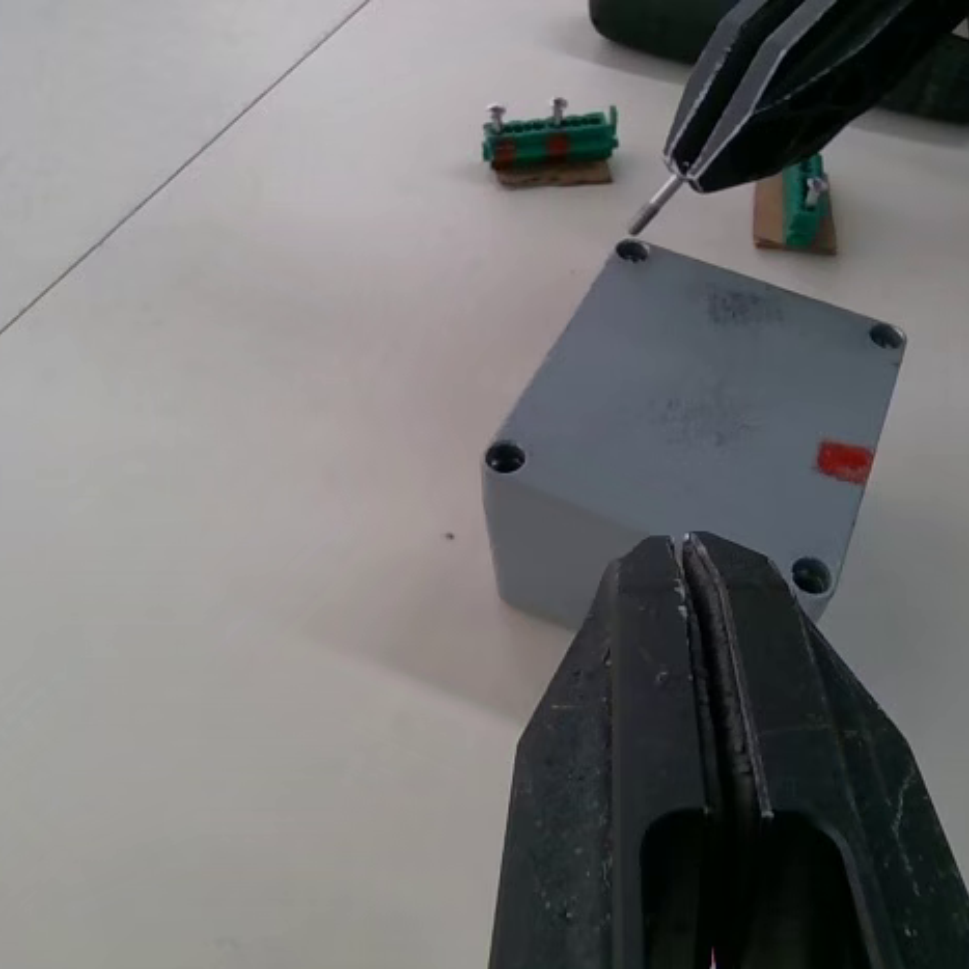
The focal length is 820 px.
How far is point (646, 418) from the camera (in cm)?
16.3
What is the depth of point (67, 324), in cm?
24.6
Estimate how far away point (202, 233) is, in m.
0.273
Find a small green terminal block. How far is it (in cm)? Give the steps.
Position in the image: (565, 135)
Opposite edges: (485, 138), (615, 129)
Span in pixels = sqrt((615 - 485)^2 + (138 - 129)^2) = 130 px
True span ≈ 4.6 cm
Depth = focal length * true span / span in pixels = 820 * 4.6 / 130 = 29.0 cm
